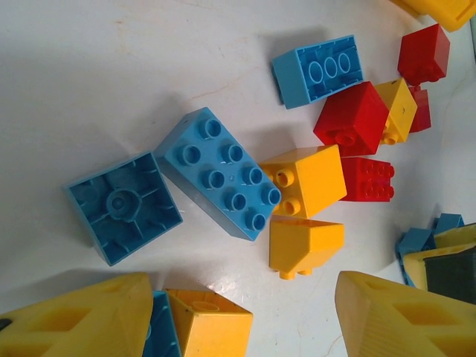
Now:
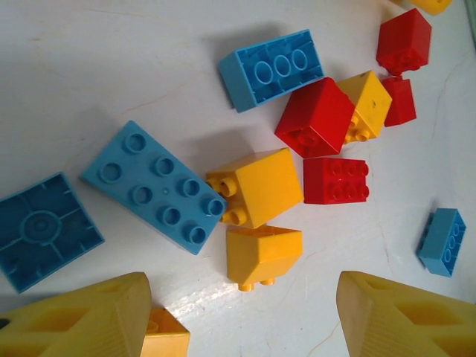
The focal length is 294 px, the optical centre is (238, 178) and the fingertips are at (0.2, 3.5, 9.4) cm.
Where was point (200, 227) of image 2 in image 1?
[261, 214]
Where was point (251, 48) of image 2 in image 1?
[307, 48]
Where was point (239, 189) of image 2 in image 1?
[296, 180]
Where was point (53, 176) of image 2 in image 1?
[143, 154]
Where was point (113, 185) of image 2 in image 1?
[190, 168]
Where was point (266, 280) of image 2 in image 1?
[304, 271]
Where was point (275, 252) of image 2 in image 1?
[322, 242]
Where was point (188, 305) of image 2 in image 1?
[235, 290]
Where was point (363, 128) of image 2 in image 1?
[392, 132]
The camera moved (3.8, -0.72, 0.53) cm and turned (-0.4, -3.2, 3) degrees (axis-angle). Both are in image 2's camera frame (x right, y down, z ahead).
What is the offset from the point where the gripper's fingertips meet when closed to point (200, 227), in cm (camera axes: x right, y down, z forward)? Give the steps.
Same point in image 1: (261, 214)
Lens distortion: small
Without the rotation = (261, 214) rotated by (0.4, 3.2, -3) degrees = (279, 210)
Parallax in x = 279 - 200 = 79 px
Pixels from centre = 279 - 238 = 41 px
Depth = (focal length · move right - pixels from centre · move ahead) / parallax = (294 · 3.8 - 41 · 0.53) / 79 = (1117.2 - 21.73) / 79 = 1095.47 / 79 = 13.9 cm
Right of the camera = (x - centre x) · depth / focal length = (200 - 238) · 13.9 / 294 = -1.8 cm
Down from the camera = (y - centre y) · depth / focal length = (227 - 178) · 13.9 / 294 = 2.3 cm
Offset = (right, down, depth) - fingertips = (-1.8, 2.3, 13.9) - (0.2, 3.5, 9.4) = (-2.0, -1.2, 4.5) cm
Between the fingers? no
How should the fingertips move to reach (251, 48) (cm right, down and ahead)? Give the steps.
Same point in image 1: (307, 48)
Lens distortion: small
Without the rotation = (307, 48) rotated by (0.4, 3.2, -3) degrees = (318, 40)
Parallax in x = 318 - 251 = 67 px
Pixels from centre = 318 - 238 = 80 px
Depth = (focal length · move right - pixels from centre · move ahead) / parallax = (294 · 3.8 - 80 · 0.53) / 67 = (1117.2 - 42.4) / 67 = 1074.8 / 67 = 16.0 cm
Right of the camera = (x - centre x) · depth / focal length = (251 - 238) · 16.0 / 294 = 0.7 cm
Down from the camera = (y - centre y) · depth / focal length = (48 - 178) · 16.0 / 294 = -7.1 cm
Offset = (right, down, depth) - fingertips = (0.7, -7.1, 16.0) - (0.2, 3.5, 9.4) = (0.5, -10.6, 6.6) cm
Between the fingers? no
